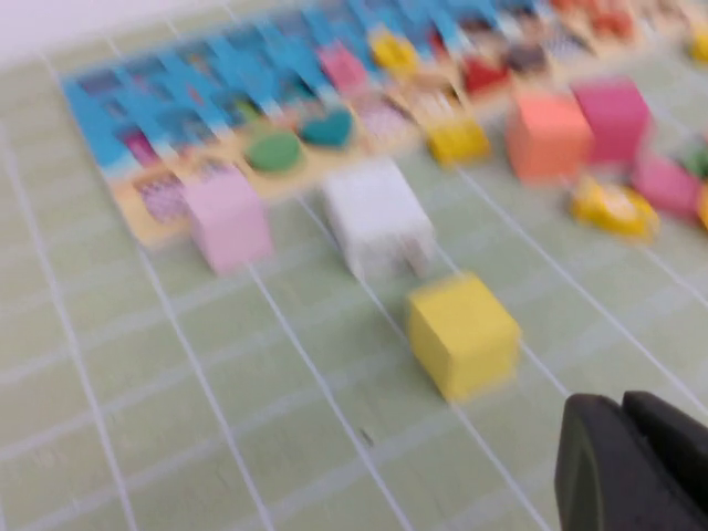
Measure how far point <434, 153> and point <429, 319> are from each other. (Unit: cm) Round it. Approximately 16 centimeters.
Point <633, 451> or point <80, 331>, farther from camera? Point <80, 331>.
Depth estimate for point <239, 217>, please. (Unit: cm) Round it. 35 centimeters or so.
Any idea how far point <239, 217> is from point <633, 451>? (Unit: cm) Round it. About 28 centimeters apart.
